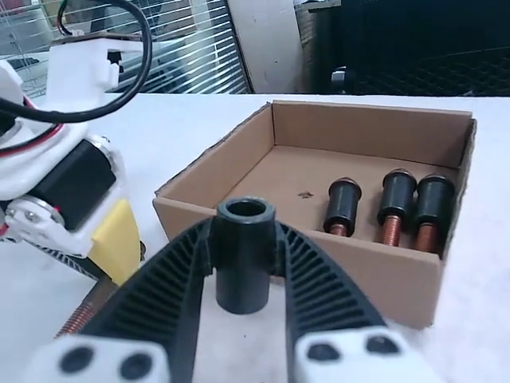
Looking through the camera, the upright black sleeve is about 4.4in away.
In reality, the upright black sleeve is 0.8in wide.
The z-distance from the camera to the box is 6.1in.
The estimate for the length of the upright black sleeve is 1.5in.
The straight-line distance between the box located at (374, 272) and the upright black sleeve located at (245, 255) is 2.8in.
